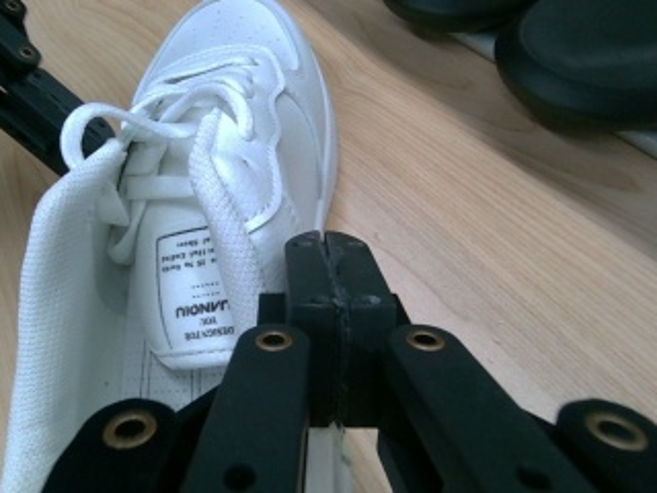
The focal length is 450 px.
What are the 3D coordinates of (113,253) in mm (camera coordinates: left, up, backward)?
(70, -2, -140)

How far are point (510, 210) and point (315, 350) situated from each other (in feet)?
0.50

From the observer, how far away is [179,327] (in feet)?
0.42

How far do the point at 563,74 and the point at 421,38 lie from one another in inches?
3.97

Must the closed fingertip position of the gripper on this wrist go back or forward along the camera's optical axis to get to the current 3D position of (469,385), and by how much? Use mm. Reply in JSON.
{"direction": "back", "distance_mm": 50}

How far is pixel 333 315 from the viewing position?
0.257ft

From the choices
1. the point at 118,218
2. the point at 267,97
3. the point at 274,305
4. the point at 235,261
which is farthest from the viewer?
the point at 267,97

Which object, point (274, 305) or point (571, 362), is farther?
point (571, 362)

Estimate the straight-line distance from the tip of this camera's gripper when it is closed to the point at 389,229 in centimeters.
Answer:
9.8

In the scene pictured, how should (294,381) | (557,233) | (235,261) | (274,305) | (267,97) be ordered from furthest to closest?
(557,233) → (267,97) → (235,261) → (274,305) → (294,381)

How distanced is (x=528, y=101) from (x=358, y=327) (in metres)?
0.17

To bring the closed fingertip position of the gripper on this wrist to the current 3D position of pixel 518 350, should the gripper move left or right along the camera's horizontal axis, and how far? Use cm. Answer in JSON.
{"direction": "right", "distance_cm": 7.2}

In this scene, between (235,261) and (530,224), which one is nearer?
(235,261)

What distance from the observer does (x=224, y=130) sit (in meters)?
0.14

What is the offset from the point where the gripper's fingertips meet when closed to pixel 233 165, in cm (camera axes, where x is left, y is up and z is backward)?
(2.5, 3.0, -1.3)

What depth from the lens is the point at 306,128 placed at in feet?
0.57

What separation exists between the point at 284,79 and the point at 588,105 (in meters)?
0.12

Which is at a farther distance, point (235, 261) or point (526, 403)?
point (526, 403)

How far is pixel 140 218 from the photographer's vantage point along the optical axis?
14.4cm

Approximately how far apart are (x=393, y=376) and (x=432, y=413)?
0.041ft

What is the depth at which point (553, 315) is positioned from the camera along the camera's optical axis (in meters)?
0.18

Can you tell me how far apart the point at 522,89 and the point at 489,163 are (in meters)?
0.03

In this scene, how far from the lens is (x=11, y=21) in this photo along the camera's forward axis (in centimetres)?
16.1

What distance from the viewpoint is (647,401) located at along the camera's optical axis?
0.525 feet

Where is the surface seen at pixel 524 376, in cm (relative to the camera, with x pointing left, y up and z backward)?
(-7.0, -4.7, -16.8)

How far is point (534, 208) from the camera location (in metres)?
0.20

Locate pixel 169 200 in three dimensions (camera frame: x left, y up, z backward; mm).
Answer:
(52, 15, -143)
